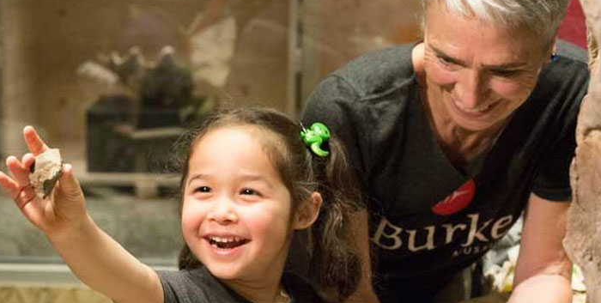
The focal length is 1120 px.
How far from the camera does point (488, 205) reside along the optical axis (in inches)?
68.9

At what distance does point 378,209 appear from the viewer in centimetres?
170

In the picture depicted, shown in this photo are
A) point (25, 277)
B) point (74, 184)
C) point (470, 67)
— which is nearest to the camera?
point (74, 184)

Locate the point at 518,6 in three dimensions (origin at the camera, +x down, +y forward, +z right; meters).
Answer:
(-0.18, 1.40, 0.27)

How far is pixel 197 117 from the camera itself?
3238 millimetres

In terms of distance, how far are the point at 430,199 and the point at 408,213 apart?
0.14 feet

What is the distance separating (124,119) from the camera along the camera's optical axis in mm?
3279

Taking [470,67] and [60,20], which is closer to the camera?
[470,67]

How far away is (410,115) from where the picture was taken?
1648 millimetres

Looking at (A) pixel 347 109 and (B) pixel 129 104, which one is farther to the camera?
(B) pixel 129 104

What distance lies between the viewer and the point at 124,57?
10.6ft

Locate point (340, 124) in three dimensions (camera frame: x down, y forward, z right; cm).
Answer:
(-4, 161, 6)

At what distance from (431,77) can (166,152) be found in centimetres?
165

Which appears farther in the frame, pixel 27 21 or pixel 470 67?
pixel 27 21

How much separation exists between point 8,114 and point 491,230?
184 centimetres

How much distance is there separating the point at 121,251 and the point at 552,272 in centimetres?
85

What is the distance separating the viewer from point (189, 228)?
1352 mm

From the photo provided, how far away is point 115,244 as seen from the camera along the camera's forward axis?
44.6 inches

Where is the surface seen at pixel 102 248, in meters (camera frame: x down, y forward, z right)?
(0.10, 1.10, -0.19)

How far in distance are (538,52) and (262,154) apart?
1.25 ft

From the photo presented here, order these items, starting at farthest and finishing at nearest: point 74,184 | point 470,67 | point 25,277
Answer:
point 25,277 > point 470,67 > point 74,184

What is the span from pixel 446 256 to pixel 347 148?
1.04ft

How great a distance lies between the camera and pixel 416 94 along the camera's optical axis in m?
1.65
